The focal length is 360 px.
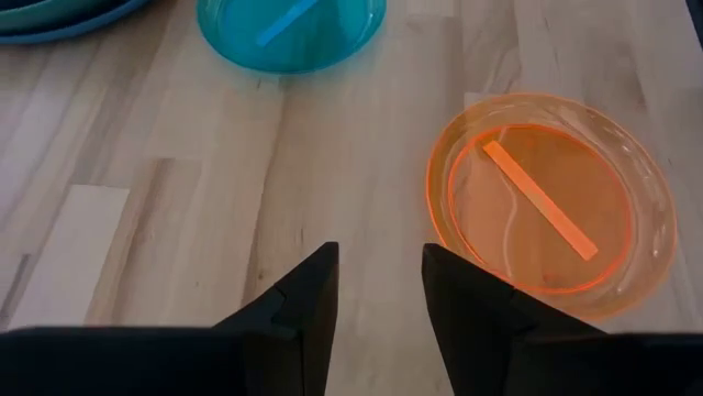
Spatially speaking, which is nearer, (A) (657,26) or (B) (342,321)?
(B) (342,321)

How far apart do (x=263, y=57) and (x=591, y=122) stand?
0.251 metres

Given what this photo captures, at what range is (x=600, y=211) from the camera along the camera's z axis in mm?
234

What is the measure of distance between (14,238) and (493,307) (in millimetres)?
294

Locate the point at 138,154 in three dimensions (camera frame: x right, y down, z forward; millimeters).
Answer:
(-153, -33, 251)

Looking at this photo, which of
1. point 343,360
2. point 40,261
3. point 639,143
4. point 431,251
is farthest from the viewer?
point 639,143

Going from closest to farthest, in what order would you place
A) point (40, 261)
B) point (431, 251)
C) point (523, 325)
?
point (523, 325) → point (431, 251) → point (40, 261)

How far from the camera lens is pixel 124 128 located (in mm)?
259

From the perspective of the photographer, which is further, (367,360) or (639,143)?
(639,143)

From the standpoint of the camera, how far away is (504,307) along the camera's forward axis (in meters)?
0.066

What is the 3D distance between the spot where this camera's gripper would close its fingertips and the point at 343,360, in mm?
117

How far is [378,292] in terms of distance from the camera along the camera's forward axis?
215 mm

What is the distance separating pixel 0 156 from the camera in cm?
25.0

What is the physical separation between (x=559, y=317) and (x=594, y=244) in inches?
7.92

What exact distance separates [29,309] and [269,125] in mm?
185

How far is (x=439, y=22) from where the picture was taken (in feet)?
0.977

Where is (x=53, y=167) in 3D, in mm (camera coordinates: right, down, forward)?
(-211, -24, 247)

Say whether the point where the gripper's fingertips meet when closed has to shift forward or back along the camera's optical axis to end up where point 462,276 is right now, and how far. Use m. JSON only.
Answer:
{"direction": "back", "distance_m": 0.028}

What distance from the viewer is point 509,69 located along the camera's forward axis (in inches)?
11.00

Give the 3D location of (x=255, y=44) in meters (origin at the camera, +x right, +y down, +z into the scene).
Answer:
(-0.080, -0.127, 0.287)

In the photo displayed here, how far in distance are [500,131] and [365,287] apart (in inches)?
5.81

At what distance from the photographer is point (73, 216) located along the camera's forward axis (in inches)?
9.20

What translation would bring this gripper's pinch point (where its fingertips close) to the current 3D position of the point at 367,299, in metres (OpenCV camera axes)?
(-0.002, 0.040, 0.104)

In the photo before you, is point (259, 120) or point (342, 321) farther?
point (259, 120)

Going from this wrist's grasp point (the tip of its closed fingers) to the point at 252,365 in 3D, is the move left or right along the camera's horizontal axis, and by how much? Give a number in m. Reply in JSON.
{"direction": "left", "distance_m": 0.021}

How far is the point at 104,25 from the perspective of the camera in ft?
0.970

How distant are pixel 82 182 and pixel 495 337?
0.281 meters
